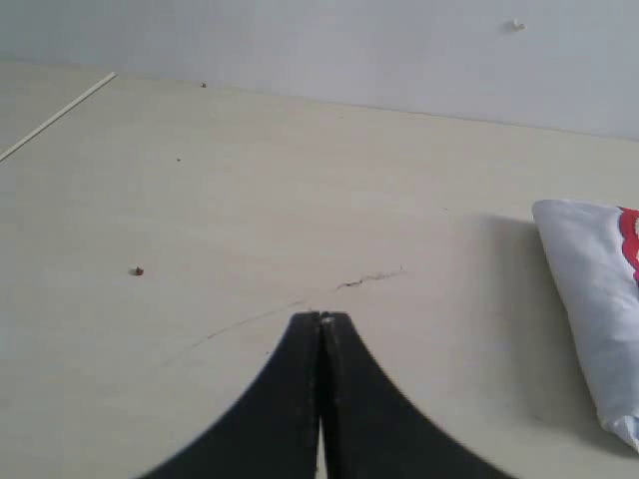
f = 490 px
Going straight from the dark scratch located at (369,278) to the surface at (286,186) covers 6.0 inches.
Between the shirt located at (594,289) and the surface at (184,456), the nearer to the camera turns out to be the surface at (184,456).
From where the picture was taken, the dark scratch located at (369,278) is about 15.4 inches away.
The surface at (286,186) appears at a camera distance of 19.5 inches.
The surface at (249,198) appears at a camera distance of 18.6 inches.
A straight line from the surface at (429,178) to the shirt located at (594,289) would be 8.7 inches long.
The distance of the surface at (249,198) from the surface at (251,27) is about 10.6 inches.
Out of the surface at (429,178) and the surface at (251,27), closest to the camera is the surface at (429,178).
